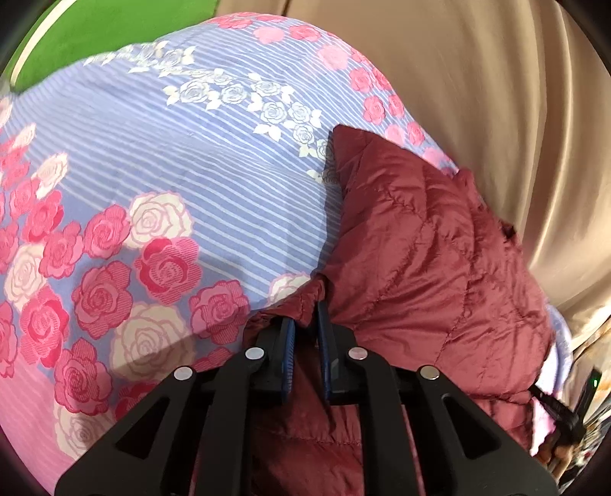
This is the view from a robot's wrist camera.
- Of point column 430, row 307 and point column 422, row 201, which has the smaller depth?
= point column 430, row 307
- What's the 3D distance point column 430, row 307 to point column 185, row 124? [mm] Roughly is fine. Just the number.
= 207
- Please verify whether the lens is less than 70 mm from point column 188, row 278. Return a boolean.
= False
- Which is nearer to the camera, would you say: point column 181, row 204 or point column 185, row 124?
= point column 181, row 204
